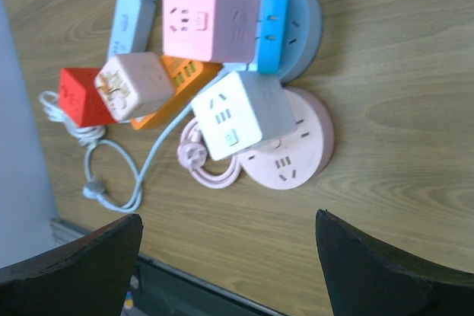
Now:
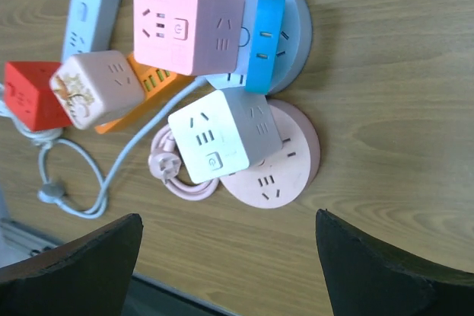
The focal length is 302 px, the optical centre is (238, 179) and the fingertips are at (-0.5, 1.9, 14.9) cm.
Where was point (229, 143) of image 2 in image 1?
[244, 119]
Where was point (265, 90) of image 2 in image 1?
[277, 71]
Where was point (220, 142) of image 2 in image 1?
[236, 118]
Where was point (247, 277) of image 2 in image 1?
[269, 264]
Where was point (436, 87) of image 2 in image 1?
[443, 61]
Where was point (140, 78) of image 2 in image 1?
[170, 75]
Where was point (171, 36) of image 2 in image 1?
[193, 28]
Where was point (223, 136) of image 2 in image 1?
[238, 113]
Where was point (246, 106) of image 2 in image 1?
[260, 87]
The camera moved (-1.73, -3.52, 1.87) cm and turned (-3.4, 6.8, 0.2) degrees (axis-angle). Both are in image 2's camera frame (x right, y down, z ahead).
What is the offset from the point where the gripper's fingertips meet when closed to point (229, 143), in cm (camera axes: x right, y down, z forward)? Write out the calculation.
Match in image 1: (244, 119)
Lens distortion: small
Corrected for the turn = (244, 119) rotated by (3.4, -6.8, -0.2) degrees = (208, 100)
Shift in y = 100 - 143 = -43 px
Pixels from centre = 100 - 179 = -79 px
Depth = (focal length * move down - pixels from centre * move ahead) / shift = (302 * (-3.52) - (-79) * 1.87) / (-43) = (-1063.04 - (-147.73)) / (-43) = -915.31 / (-43) = 21.3 cm
Right of the camera = (x - centre x) * depth / focal length = (229 - 238) * 21.3 / 302 = -0.6 cm
Down from the camera = (y - centre y) * depth / focal length = (143 - 179) * 21.3 / 302 = -2.5 cm
From the fingertips = (right, down, depth) - fingertips = (-0.6, -2.5, 21.3) - (-0.5, 1.9, 14.9) = (-0.1, -4.4, 6.4) cm
Would the fingertips close on that exact spot? no
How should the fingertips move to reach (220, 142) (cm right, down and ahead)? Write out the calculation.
Match in image 1: (236, 118)
Lens distortion: small
Corrected for the turn = (236, 118) rotated by (3.4, -6.8, -0.2) degrees = (199, 99)
Shift in y = 99 - 142 = -43 px
Pixels from centre = 99 - 179 = -80 px
Depth = (focal length * move down - pixels from centre * move ahead) / shift = (302 * (-3.52) - (-80) * 1.87) / (-43) = (-1063.04 - (-149.6)) / (-43) = -913.44 / (-43) = 21.2 cm
Right of the camera = (x - centre x) * depth / focal length = (220 - 238) * 21.2 / 302 = -1.3 cm
Down from the camera = (y - centre y) * depth / focal length = (142 - 179) * 21.2 / 302 = -2.6 cm
From the fingertips = (right, down, depth) - fingertips = (-1.3, -2.6, 21.2) - (-0.5, 1.9, 14.9) = (-0.8, -4.5, 6.3) cm
Would the fingertips close on that exact spot? no
